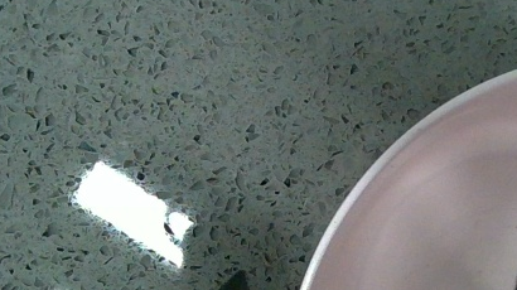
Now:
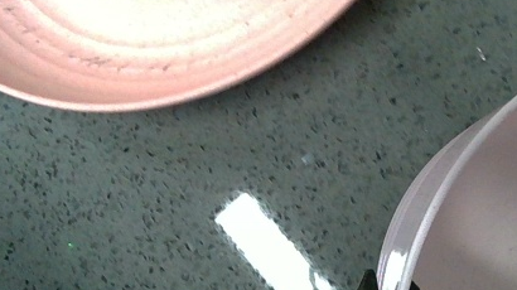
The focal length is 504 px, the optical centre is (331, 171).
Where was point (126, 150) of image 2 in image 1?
out of view
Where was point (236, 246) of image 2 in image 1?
out of view
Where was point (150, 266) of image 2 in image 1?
out of view
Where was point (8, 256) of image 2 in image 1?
out of view
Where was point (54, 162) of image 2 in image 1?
out of view
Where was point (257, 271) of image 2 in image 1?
out of view
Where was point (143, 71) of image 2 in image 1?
out of view
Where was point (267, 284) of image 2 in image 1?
out of view
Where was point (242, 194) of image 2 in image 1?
out of view
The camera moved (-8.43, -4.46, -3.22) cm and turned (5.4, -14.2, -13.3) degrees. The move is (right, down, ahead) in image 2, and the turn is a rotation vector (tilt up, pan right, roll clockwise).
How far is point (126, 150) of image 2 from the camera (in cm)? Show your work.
In image 1: out of view, so can't triangulate
Estimated depth ≈ 19.5 cm
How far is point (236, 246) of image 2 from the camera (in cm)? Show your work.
In image 1: out of view, so can't triangulate
Estimated depth ≈ 18.4 cm
